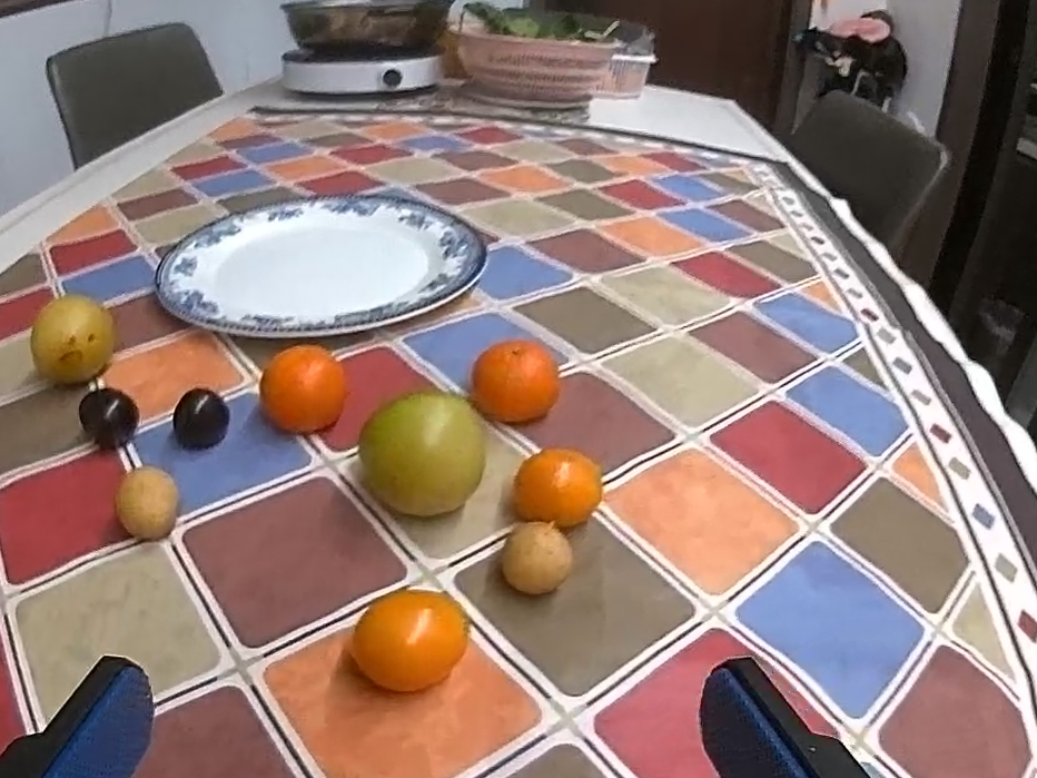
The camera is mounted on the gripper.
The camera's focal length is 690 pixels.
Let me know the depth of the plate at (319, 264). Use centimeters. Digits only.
44.0

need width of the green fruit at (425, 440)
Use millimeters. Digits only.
46

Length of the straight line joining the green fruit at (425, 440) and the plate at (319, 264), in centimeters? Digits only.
24.1

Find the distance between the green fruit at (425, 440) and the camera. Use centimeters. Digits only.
24.6

